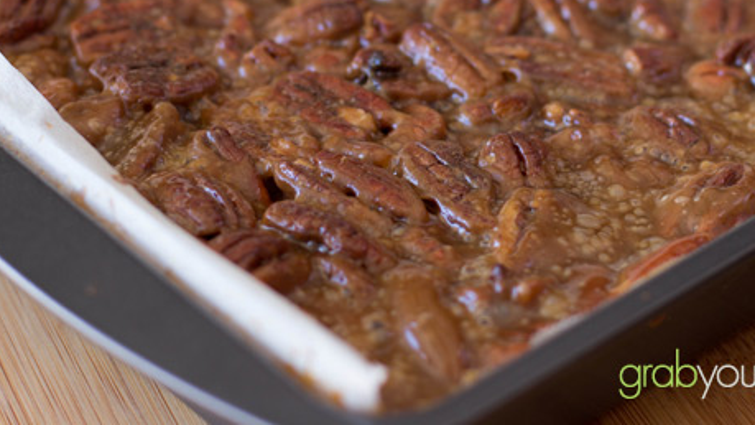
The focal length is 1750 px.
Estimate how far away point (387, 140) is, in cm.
41.2
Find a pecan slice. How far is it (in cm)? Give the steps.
Position in the image: (565, 70)
Endpoints: (487, 45), (634, 91)
Size in the image = √((634 - 487)² + (91 - 45)²) = 154 px
True size ≈ 3.8 cm
Depth = focal length × true size / size in the image = 1750 × 3.8 / 154 = 43.2 cm
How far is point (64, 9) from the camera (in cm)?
45.3
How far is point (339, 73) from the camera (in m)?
0.431
